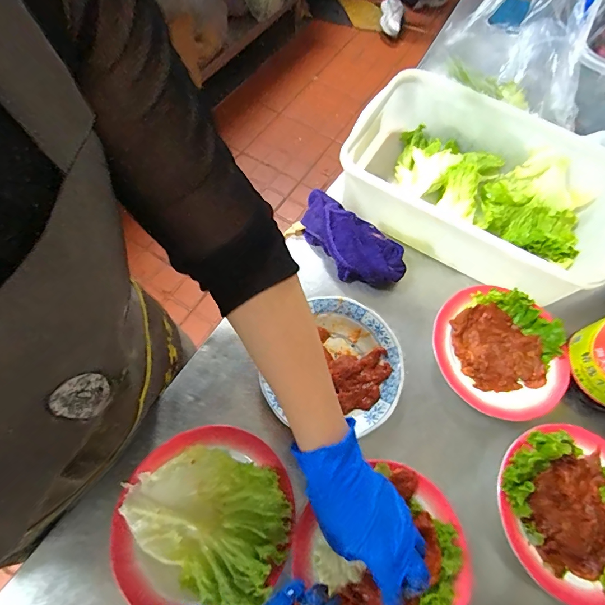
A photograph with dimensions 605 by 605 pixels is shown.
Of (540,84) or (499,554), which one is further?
(540,84)

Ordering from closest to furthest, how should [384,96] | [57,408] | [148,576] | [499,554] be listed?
[57,408], [148,576], [499,554], [384,96]

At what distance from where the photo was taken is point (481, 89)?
0.53 metres

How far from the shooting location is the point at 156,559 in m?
0.39

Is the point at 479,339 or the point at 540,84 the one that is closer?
the point at 479,339

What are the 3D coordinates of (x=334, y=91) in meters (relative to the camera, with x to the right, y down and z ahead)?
(0.152, -1.000, 1.772)

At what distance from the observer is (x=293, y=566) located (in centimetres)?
38.7

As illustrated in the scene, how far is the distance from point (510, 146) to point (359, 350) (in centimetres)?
38.5

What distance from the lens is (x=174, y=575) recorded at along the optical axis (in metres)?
0.39

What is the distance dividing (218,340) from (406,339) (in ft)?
0.78

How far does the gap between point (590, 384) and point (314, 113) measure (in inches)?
66.39

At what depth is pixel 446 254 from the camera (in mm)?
520

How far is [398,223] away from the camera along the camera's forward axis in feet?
1.71

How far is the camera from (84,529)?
410 mm

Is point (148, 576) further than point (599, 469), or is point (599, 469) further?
point (599, 469)

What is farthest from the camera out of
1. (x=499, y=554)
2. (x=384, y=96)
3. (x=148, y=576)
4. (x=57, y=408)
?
(x=384, y=96)

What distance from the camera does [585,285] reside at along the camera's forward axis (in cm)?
43.2

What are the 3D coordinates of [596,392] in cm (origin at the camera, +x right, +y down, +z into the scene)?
(34.7, 10.5, 44.6)

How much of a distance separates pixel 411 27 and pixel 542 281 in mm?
1813

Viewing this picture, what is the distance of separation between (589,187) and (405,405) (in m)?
0.41

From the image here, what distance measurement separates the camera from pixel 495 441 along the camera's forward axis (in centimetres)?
45.6

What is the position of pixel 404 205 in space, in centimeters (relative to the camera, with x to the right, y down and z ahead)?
(12.7, -12.2, 47.1)

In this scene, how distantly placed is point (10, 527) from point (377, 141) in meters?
0.67
